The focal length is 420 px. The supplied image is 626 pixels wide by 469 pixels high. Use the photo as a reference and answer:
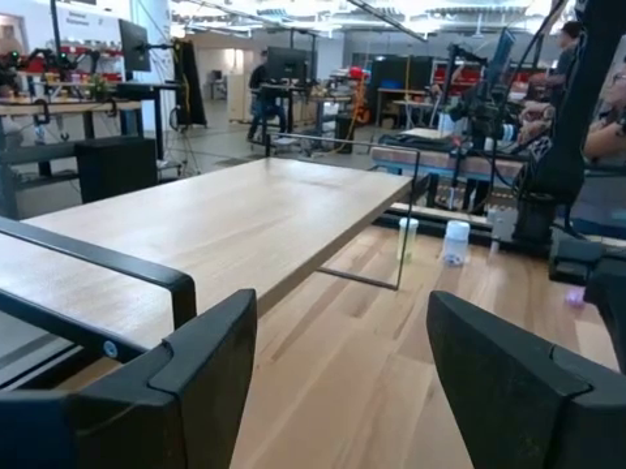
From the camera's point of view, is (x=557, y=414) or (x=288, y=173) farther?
(x=288, y=173)

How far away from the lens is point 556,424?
0.198 feet

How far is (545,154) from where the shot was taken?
0.610 metres

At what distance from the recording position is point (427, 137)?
6.166ft

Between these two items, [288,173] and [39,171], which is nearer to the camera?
[288,173]

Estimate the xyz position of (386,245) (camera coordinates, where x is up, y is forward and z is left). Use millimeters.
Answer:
(-18, 696, -121)

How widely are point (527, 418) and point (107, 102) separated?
388.6cm

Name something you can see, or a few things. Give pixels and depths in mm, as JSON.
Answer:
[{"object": "shelf", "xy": [193, 222], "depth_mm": 305}]

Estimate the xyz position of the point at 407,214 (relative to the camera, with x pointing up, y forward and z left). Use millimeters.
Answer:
(36, 751, -168)

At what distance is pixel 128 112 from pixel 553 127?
364.8 cm

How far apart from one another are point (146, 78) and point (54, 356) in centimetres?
412.9

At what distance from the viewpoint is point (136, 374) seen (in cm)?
6.3

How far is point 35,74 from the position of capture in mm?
3108

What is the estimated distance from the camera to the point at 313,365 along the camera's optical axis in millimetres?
390

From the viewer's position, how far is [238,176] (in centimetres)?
44.4

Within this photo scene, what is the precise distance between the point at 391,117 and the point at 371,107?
0.242 m

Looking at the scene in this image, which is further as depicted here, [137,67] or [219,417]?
[137,67]

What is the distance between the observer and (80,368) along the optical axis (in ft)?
1.211
